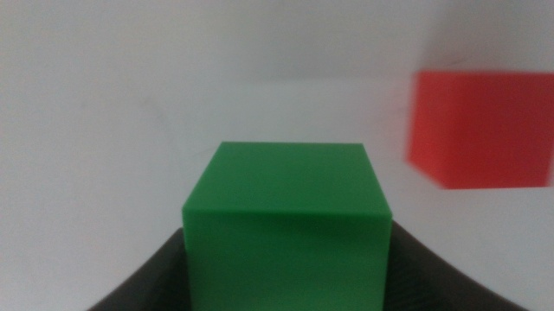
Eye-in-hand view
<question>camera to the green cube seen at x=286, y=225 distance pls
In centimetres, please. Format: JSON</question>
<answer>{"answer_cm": 9.8}</answer>
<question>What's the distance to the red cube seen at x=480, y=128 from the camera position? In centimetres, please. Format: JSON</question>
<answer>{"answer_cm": 16.0}</answer>
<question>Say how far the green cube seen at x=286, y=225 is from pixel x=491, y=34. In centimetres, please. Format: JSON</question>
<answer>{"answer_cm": 17.0}</answer>
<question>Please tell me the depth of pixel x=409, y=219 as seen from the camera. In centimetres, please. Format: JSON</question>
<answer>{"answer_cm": 22.1}</answer>
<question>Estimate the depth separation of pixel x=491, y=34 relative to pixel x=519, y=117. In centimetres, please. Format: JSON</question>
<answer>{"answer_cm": 4.3}</answer>
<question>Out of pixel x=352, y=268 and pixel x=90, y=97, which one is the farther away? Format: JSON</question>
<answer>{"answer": "pixel x=90, y=97"}</answer>
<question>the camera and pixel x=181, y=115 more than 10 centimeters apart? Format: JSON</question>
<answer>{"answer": true}</answer>
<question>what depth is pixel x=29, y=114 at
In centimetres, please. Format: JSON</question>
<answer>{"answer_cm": 20.1}</answer>
